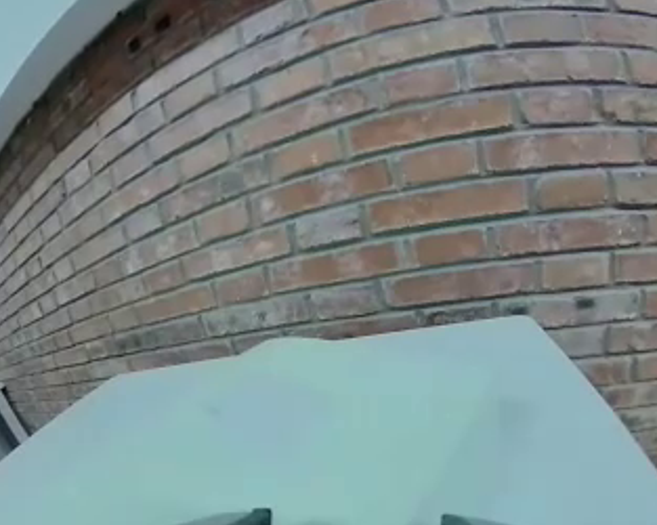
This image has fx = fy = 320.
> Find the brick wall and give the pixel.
(511, 141)
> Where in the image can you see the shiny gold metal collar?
No shiny gold metal collar in this image.
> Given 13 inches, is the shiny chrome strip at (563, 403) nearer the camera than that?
Not in frame.
